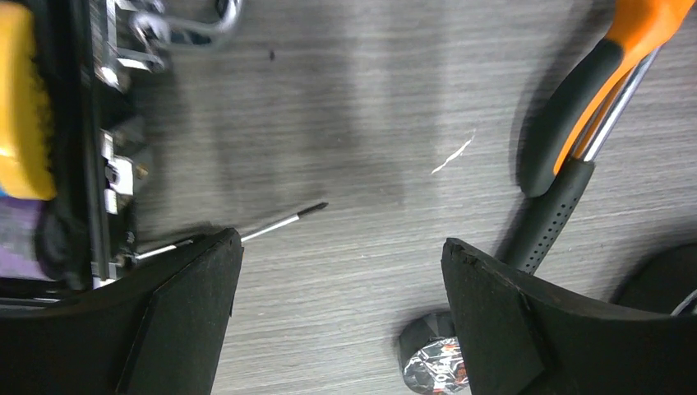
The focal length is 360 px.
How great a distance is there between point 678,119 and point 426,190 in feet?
0.423

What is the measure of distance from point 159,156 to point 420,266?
0.136 metres

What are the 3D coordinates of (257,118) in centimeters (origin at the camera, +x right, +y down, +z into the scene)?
(-3.7, -3.2, 14.4)

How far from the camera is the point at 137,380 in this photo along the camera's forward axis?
0.245 ft

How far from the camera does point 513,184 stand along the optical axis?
0.577 feet

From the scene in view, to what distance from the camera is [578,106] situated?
140 mm

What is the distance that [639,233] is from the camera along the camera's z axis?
20.4 centimetres

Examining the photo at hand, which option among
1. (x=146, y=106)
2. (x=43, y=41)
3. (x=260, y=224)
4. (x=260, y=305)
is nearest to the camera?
(x=43, y=41)

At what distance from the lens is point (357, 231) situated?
175 mm

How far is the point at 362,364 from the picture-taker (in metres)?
0.221

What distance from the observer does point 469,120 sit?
0.157 meters

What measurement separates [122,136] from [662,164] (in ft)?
0.806

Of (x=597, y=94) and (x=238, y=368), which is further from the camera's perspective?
(x=238, y=368)

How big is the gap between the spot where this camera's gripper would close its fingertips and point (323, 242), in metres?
0.028

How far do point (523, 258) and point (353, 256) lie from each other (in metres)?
0.086

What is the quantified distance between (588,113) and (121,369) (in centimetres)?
17.1

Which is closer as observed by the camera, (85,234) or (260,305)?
(85,234)

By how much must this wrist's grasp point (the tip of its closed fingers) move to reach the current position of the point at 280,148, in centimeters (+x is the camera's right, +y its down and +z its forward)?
(-2.6, -3.9, 0.1)

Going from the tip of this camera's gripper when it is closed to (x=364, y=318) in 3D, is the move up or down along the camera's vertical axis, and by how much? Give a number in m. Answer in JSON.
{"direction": "down", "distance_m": 0.050}

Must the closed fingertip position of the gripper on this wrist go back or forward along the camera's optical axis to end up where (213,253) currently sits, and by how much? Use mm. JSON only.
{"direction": "back", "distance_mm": 33}

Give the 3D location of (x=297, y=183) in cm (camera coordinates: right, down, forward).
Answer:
(-2.3, -0.7, 15.9)

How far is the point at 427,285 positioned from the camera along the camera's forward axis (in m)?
0.198

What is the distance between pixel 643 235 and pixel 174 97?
0.257 metres

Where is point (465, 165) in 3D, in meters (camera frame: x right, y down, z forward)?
(0.055, -0.015, 0.167)

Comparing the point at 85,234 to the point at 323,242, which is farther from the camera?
the point at 323,242

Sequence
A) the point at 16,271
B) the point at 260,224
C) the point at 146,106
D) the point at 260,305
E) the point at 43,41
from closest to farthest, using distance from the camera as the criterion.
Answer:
the point at 43,41 → the point at 16,271 → the point at 146,106 → the point at 260,224 → the point at 260,305

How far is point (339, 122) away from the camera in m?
0.149
